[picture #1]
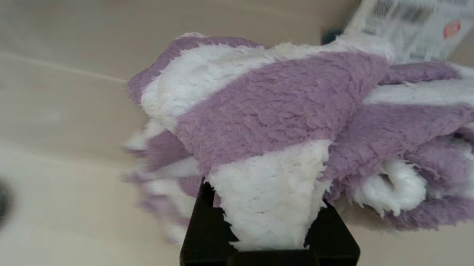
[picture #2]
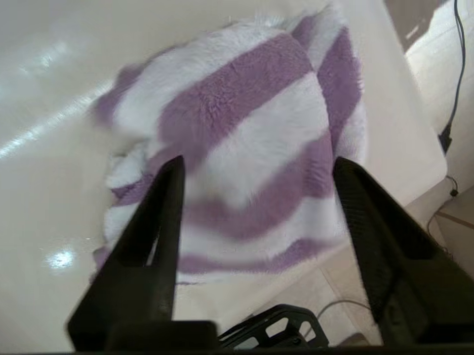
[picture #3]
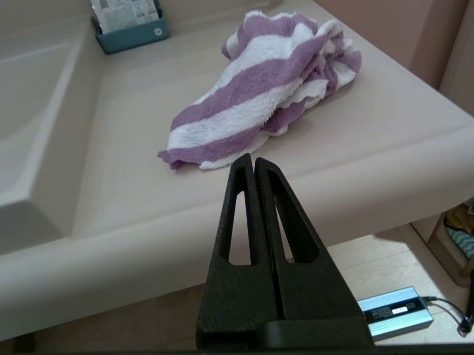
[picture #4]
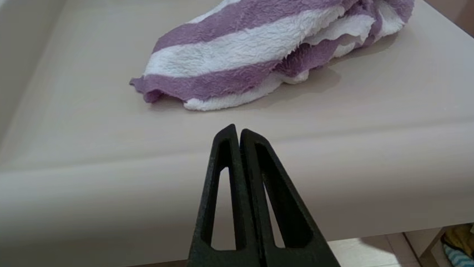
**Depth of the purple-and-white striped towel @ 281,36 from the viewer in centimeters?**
23.9

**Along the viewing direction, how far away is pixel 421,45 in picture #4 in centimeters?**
31.1

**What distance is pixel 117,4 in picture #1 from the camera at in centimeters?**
20.8

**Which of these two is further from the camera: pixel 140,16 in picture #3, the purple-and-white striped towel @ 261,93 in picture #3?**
pixel 140,16 in picture #3

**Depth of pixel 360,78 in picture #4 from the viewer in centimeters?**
27.6

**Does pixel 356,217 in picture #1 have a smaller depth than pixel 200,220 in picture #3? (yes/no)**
Yes

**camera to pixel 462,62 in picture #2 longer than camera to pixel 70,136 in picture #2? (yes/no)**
Yes

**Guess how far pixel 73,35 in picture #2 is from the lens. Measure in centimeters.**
18.7

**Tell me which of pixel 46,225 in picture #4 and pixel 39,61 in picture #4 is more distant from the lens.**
pixel 39,61 in picture #4

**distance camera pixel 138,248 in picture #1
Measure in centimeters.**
21.7

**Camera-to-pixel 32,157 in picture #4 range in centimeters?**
21.7

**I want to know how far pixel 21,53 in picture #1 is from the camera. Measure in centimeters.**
18.1

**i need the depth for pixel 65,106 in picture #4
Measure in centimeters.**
25.2

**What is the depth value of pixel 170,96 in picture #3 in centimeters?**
40.6

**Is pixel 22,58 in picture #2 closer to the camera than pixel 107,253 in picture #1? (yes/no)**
Yes

